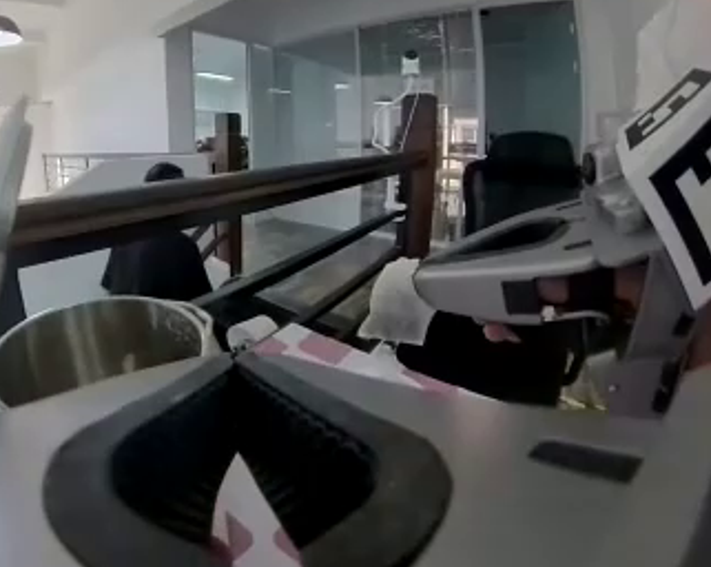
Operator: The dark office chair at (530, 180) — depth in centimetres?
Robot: 118 cm or so.
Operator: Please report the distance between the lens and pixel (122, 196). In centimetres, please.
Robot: It's roughly 34 cm from the lens.
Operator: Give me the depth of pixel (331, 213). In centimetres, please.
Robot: Pixel (331, 213) sits about 413 cm away.
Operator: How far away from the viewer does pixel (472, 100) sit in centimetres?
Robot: The depth is 300 cm.
